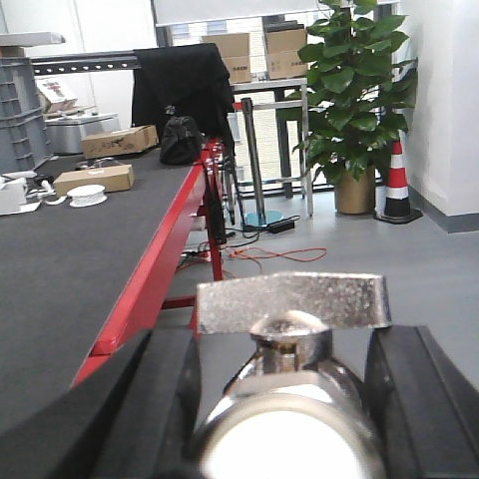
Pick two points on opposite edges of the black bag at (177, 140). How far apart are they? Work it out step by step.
Physical size ~ 16.4 cm
Edges: (162, 140), (203, 140)
Size in pixels = 203 - 162 = 41 px
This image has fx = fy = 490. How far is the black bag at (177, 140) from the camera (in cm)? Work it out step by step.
Depth = focal length * physical size / size in pixels = 490 * 16.4 / 41 = 196.0 cm
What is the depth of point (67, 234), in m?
1.221
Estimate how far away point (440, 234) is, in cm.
275.5
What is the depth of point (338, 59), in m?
2.905
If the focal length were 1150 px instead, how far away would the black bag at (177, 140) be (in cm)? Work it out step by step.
Depth = focal length * physical size / size in pixels = 1150 * 16.4 / 41 = 460.0 cm
